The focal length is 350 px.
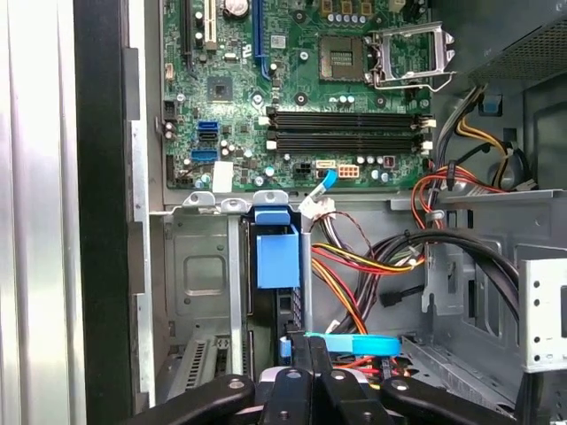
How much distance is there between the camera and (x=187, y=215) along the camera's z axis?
1.031ft

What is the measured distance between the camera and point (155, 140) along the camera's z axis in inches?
10.80

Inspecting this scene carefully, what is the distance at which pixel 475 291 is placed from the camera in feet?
1.111

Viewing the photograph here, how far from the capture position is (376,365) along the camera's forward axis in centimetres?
17.6

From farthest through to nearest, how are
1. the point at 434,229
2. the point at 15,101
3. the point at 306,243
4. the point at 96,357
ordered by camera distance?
the point at 15,101, the point at 434,229, the point at 306,243, the point at 96,357

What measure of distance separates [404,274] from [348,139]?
0.142 metres

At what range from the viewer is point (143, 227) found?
154mm

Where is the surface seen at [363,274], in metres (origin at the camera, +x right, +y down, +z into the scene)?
(0.065, 0.046, 0.283)

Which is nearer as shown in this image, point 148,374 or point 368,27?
point 148,374

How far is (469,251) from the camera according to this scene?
10.17 inches

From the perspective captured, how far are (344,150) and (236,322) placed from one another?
0.194 meters

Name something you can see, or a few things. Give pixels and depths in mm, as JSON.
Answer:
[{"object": "disk", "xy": [276, 257], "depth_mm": 171}]

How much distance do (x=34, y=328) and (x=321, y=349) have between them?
291 millimetres

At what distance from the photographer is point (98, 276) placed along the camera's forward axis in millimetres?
145

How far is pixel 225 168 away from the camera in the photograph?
251 mm

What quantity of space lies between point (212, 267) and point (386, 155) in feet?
0.621

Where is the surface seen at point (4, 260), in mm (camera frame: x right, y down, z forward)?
(-242, 38, 301)

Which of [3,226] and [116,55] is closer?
[116,55]
